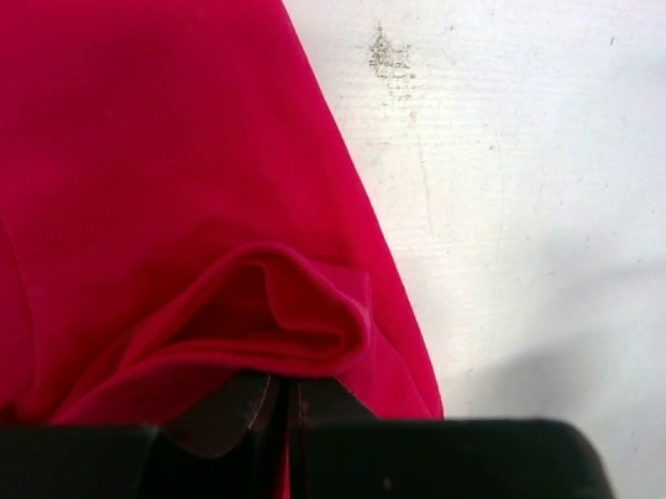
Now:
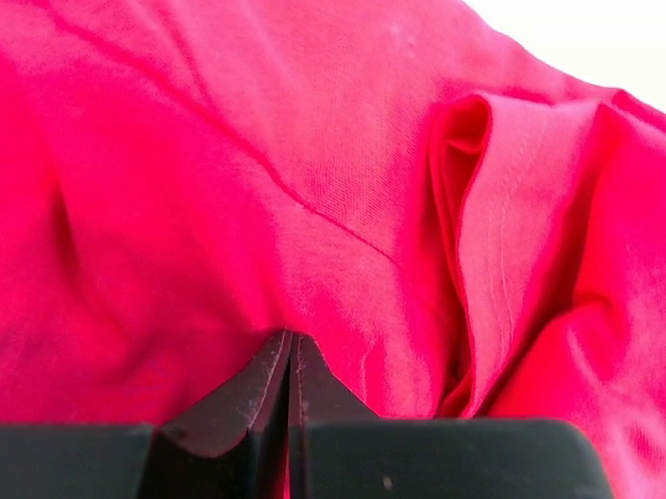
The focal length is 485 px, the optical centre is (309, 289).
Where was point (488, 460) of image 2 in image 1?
on the gripper
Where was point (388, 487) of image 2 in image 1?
on the gripper
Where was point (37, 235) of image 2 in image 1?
out of view
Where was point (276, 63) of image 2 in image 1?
out of view
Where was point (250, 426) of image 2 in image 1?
on the gripper
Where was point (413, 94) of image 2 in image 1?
out of view
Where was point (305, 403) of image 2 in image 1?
on the gripper
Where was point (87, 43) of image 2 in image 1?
out of view
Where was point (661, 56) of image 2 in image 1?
out of view
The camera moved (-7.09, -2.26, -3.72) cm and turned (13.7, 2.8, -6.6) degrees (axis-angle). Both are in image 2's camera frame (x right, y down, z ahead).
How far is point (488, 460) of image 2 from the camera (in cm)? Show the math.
Match in image 1: it moves with the camera, so can't triangulate
Depth ~ 3.3 cm
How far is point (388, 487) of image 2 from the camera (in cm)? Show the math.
Match in image 1: it moves with the camera, so can't triangulate
Depth ~ 3.2 cm
